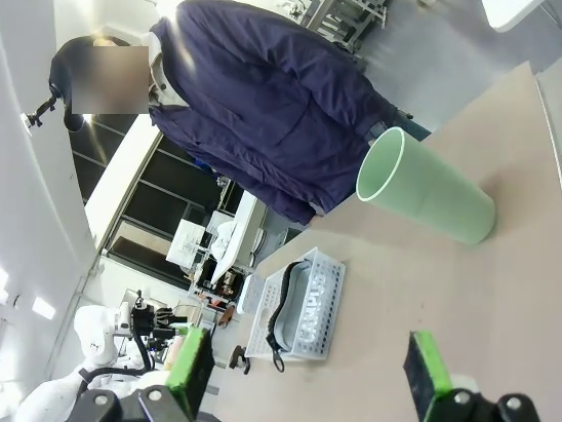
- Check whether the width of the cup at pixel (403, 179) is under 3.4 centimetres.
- no
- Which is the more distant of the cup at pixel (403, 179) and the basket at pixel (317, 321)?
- the basket
